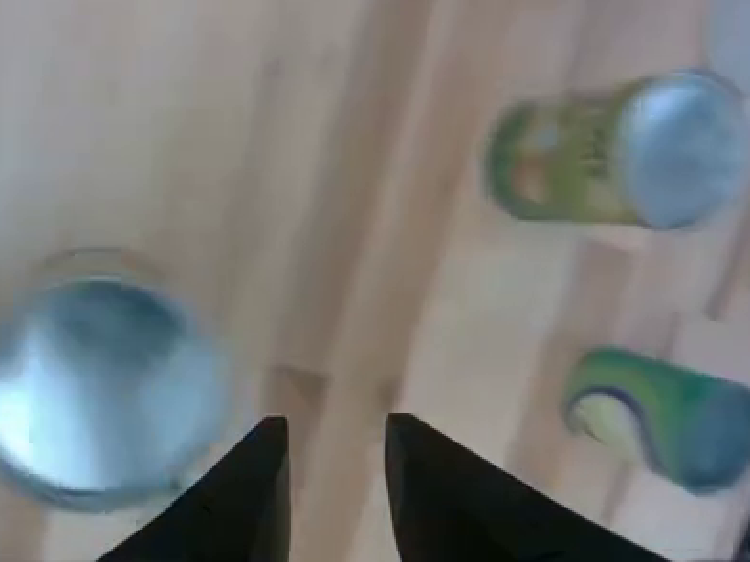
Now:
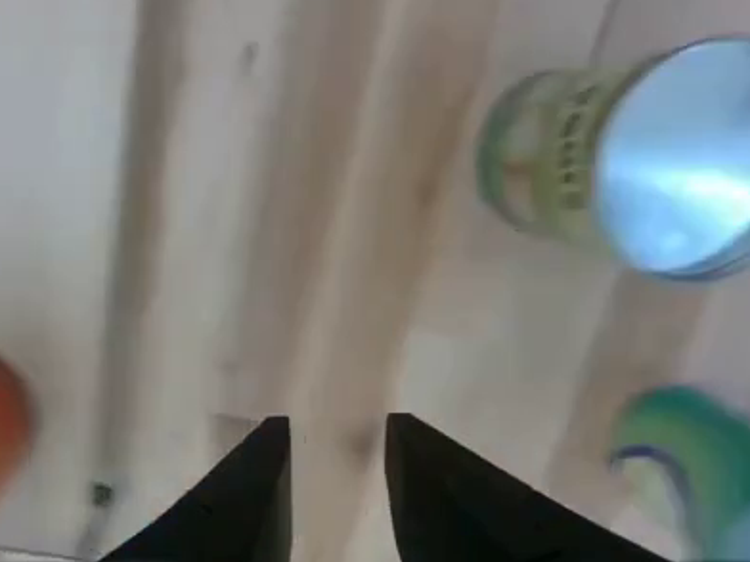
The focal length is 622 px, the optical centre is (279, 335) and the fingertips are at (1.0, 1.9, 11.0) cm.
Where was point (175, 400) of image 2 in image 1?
[238, 354]
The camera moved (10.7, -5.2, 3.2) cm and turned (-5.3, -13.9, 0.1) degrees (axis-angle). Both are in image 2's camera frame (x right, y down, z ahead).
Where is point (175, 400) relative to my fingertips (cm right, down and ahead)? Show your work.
Same point in image 1: (238, 354)
Lens distortion: small
Corrected for the turn = (238, 354) rotated by (5.3, 13.9, -0.1) degrees = (390, 296)
Shift in x = 390 - 175 = 215 px
Pixels from centre = 390 - 279 = 111 px
Depth = (focal length * move right - pixels from centre * move ahead) / shift = (622 * 10.7 - 111 * 3.2) / 215 = (6655.4 - 355.2) / 215 = 6300.2 / 215 = 29.3 cm
Right of the camera = (x - centre x) * depth / focal length = (175 - 279) * 29.3 / 622 = -4.9 cm
Down from the camera = (y - centre y) * depth / focal length = (400 - 335) * 29.3 / 622 = 3.1 cm
From the fingertips = (right, down, depth) - fingertips = (-4.9, 3.1, 29.3) - (1.0, 1.9, 11.0) = (-5.9, 1.2, 18.3) cm
Would closing now pinch that exact spot? no
